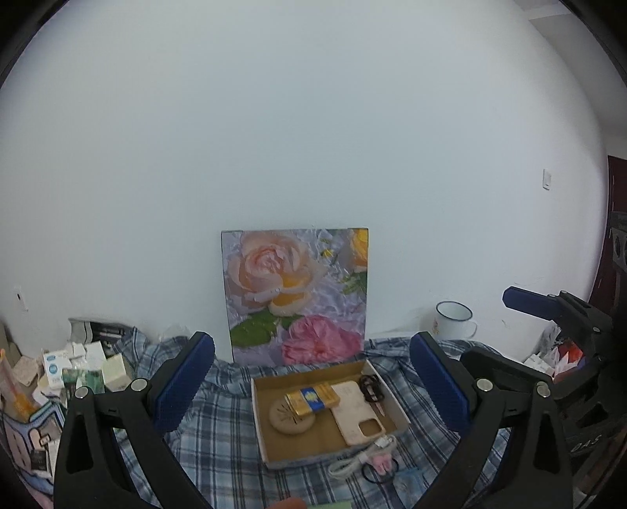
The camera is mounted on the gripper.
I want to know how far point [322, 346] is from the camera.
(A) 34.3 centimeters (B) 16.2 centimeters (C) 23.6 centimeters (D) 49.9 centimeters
D

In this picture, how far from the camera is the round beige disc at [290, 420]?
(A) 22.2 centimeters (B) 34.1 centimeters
B

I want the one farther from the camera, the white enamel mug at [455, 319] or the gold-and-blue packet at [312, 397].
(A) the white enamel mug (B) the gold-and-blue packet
A

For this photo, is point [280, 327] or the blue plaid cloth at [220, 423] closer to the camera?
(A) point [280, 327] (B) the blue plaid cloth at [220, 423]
B

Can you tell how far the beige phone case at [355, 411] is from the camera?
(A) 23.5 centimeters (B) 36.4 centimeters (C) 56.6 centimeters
B

